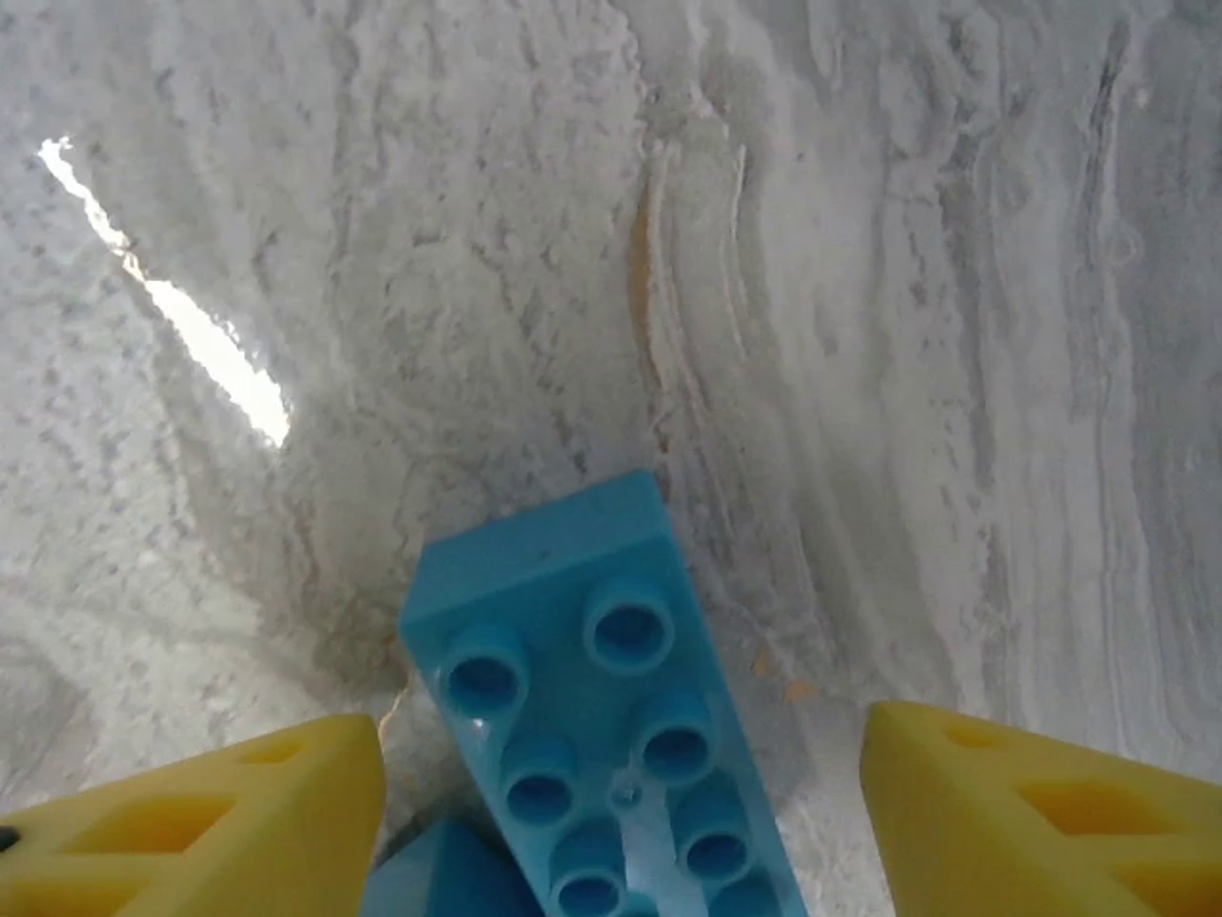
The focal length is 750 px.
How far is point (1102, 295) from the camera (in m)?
0.092
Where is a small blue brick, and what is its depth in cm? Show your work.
Location: (554, 625)
Edge pixels: (476, 779), (726, 691)
Span in pixels = sqrt((726 - 476)^2 + (779 - 691)^2) = 265 px
True span: about 3.1 cm
Distance = focal length * true span / span in pixels = 750 * 3.1 / 265 = 8.8 cm
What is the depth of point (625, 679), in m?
0.083
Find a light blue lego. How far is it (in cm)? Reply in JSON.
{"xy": [447, 874], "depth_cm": 9.9}
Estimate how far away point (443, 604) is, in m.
0.080
